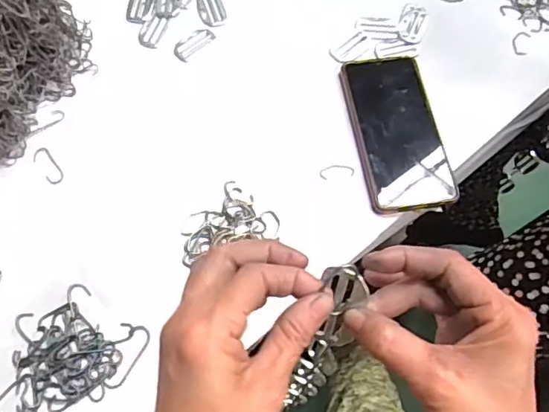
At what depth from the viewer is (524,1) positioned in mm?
610

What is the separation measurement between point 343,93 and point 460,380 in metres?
0.354

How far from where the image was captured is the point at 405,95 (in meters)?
0.537

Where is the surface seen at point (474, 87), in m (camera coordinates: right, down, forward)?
(0.206, -0.123, 0.554)

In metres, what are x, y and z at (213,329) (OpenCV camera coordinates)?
(-0.027, 0.054, 0.234)

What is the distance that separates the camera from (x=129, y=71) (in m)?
0.549

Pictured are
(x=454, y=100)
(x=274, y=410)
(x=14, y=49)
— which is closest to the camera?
(x=274, y=410)

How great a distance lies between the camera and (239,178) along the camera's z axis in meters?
0.499

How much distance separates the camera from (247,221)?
481 millimetres

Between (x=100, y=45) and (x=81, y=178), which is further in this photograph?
(x=100, y=45)

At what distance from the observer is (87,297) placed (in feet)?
1.477

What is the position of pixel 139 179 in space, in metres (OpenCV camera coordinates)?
(-0.126, -0.025, 0.500)

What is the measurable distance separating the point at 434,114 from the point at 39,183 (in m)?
0.384

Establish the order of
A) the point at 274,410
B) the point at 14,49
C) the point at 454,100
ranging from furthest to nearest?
1. the point at 454,100
2. the point at 14,49
3. the point at 274,410

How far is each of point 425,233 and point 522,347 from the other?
0.961m

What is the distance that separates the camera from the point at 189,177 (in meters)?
0.500

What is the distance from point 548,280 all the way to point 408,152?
0.233 meters

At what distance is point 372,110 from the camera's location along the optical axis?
0.523m

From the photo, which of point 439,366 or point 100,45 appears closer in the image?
point 439,366

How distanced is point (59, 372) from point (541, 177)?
95.9 centimetres

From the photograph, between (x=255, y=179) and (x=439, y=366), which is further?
(x=255, y=179)

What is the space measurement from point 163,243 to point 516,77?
40.2 cm

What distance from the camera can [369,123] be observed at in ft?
1.694
